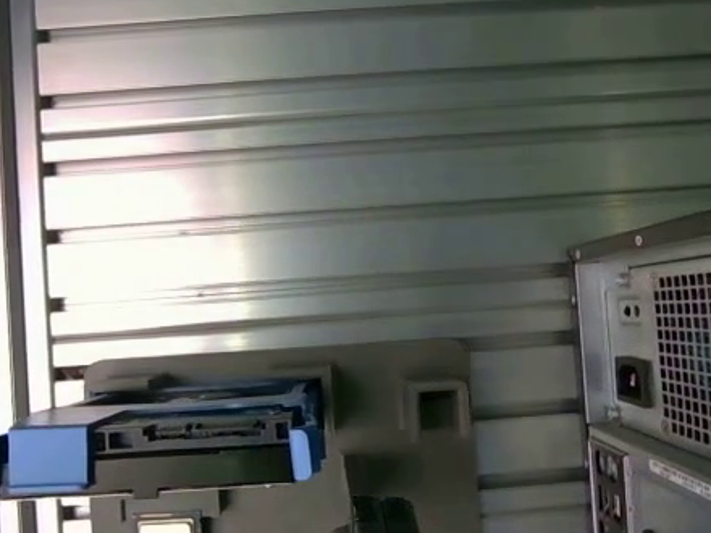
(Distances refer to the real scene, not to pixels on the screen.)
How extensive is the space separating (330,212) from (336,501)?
6.53 inches

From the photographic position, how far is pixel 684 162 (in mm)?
387

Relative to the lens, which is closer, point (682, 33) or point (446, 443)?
point (446, 443)

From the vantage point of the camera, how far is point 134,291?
0.369 meters

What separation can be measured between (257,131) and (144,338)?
0.453 ft

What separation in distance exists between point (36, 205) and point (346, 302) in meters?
0.190

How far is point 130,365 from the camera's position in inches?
14.28

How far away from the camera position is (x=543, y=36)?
38.9 cm

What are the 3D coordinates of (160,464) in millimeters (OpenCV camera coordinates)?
(-65, 66, 210)

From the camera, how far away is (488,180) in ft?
1.252

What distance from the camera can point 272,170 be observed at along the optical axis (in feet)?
1.238

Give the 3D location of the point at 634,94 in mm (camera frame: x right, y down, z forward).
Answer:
(168, -104, 389)

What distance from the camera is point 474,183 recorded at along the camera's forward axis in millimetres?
381

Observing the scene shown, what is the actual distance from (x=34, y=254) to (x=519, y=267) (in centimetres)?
28.4

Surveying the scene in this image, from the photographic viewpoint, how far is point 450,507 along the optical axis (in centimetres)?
36.2

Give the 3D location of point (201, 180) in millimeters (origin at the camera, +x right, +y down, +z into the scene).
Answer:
(-91, -51, 375)

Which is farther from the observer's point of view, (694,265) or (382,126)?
(382,126)

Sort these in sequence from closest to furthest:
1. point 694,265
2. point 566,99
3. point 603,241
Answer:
point 694,265, point 603,241, point 566,99

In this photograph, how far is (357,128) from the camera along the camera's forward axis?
381mm

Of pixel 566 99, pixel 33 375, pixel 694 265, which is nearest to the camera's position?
pixel 694 265

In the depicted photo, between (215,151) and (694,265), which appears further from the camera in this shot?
(215,151)

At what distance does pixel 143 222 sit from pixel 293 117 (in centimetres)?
10.8

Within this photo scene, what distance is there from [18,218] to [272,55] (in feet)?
0.586
